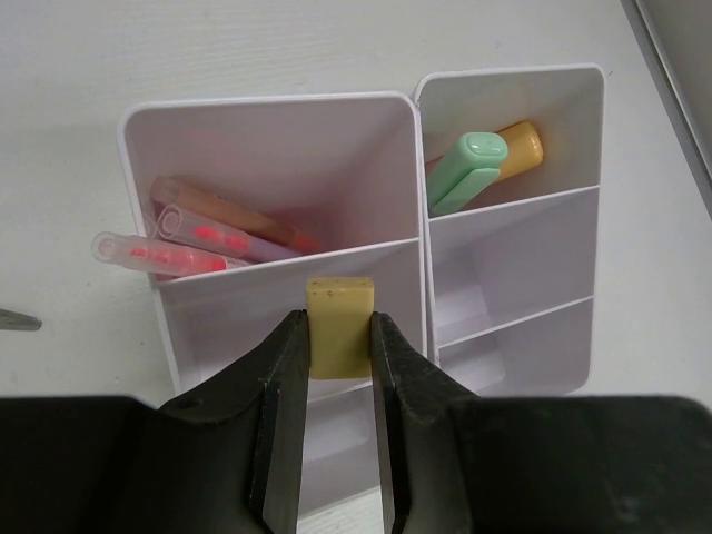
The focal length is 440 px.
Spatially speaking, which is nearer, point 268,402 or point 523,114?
point 268,402

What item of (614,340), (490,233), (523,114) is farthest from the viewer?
(614,340)

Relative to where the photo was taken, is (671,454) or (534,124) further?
(534,124)

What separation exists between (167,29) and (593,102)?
24.7 centimetres

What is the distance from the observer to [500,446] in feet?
0.106

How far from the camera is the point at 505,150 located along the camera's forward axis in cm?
17.8

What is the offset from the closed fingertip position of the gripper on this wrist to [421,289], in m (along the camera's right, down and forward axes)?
(0.030, -0.010, 0.021)

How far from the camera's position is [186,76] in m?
0.265

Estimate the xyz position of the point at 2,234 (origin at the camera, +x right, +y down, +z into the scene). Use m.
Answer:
(-0.183, -0.020, 0.221)

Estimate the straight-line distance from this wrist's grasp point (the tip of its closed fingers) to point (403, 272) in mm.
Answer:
41

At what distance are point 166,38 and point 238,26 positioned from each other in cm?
4.7

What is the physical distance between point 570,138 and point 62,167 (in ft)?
0.866

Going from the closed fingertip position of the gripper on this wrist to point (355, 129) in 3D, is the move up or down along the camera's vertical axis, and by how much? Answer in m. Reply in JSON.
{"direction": "up", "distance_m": 0.070}

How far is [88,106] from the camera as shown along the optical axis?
0.245 m

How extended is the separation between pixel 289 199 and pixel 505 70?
0.110 m

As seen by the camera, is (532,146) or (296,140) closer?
(296,140)

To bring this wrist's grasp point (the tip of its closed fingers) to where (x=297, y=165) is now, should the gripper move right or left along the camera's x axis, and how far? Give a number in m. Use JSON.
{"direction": "left", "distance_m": 0.020}

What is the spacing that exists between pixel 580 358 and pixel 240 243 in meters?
0.183

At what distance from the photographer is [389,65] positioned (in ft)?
1.027

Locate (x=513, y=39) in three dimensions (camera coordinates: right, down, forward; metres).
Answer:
(0.127, -0.193, 0.356)

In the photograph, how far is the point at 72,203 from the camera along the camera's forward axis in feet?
0.765

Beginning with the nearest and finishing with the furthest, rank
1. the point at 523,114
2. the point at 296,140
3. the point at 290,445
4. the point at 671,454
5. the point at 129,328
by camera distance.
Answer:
the point at 671,454
the point at 290,445
the point at 296,140
the point at 523,114
the point at 129,328

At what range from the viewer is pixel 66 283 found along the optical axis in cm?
22.5

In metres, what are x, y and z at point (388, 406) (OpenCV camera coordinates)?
(0.005, 0.024, 0.077)

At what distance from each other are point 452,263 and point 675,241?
0.226 m

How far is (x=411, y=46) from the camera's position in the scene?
1.058 feet

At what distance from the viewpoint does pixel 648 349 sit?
340 millimetres
